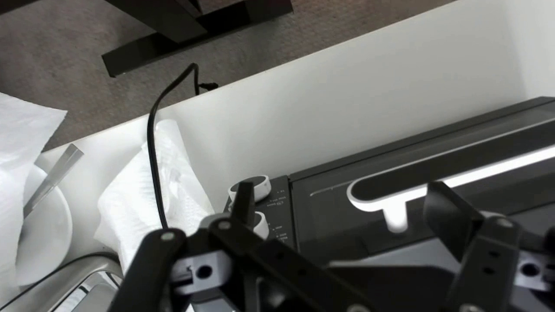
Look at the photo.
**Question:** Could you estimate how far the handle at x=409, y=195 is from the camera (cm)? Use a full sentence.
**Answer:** Looking through the camera, the handle at x=409, y=195 is about 18.0 cm away.

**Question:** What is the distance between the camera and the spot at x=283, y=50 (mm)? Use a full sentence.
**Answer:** From the lens, the spot at x=283, y=50 is about 1134 mm away.

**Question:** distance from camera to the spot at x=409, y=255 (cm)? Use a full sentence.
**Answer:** The distance from the camera to the spot at x=409, y=255 is 18.4 cm.

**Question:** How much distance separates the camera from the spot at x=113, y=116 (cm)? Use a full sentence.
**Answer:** Measured from the camera, the spot at x=113, y=116 is 118.3 cm away.

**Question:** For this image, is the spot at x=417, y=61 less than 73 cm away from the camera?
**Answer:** yes

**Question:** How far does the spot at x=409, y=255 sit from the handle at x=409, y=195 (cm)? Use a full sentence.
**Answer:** The vector from the handle at x=409, y=195 to the spot at x=409, y=255 has a length of 3.5 cm.

